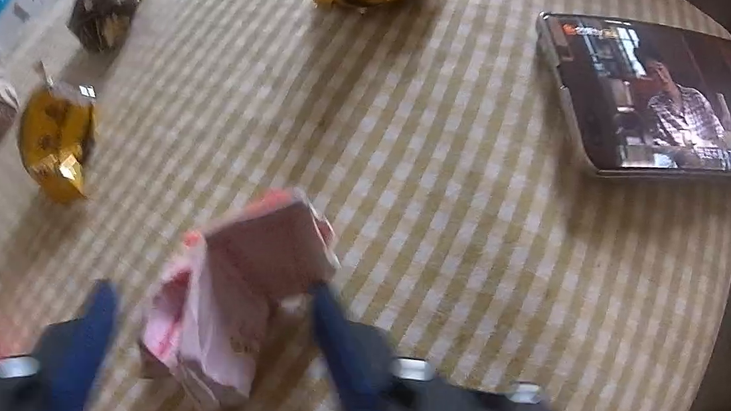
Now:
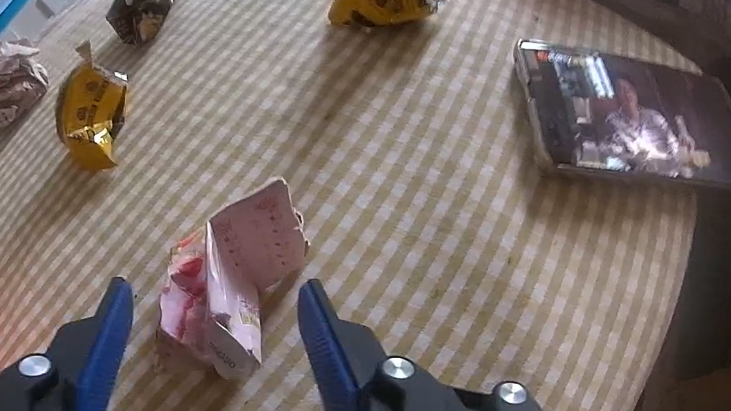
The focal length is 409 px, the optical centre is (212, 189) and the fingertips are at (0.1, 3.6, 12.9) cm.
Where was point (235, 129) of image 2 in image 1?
[216, 144]
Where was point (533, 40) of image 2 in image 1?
[556, 10]
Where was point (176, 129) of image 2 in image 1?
[151, 149]
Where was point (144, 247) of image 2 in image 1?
[125, 293]
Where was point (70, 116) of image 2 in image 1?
[31, 147]
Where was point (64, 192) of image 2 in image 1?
[41, 228]
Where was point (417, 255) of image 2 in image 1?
[438, 294]
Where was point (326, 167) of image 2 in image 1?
[325, 188]
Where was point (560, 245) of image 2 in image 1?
[603, 266]
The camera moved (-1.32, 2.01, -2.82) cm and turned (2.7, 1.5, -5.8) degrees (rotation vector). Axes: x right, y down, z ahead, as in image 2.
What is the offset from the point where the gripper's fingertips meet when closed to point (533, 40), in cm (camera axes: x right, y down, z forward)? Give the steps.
Same point in image 1: (556, 10)
Lens distortion: too large to triangulate
Depth ≈ 14.6 cm
Right of the camera ≈ 15.9 cm
Down from the camera ≈ -7.4 cm
From the fingertips = (right, down, depth) - fingertips = (15.9, -7.4, 14.6) - (0.1, 3.6, 12.9) = (15.8, -11.0, 1.7) cm
Would closing now pinch that exact spot? no
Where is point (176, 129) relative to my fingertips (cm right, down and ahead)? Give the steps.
Same point in image 1: (151, 149)
Lens distortion: small
Without the rotation = (151, 149) rotated by (-2.7, -1.5, 5.8) degrees = (144, 162)
Parallax in y = 162 - 129 = 33 px
Pixels from centre = 162 - 189 = -27 px
Depth = (focal length × move down - pixels from centre × move ahead) / parallax = (409 × 2.01 - (-27) × (-2.82)) / 33 = (822.09 - 76.14) / 33 = 745.95 / 33 = 22.6 cm
Right of the camera = (x - centre x) × depth / focal length = (176 - 212) × 22.6 / 409 = -2.0 cm
Down from the camera = (y - centre y) × depth / focal length = (129 - 189) × 22.6 / 409 = -3.3 cm
From the fingertips = (right, down, depth) - fingertips = (-2.0, -3.3, 22.6) - (0.1, 3.6, 12.9) = (-2.1, -6.9, 9.7) cm
Would closing now pinch that exact spot? no
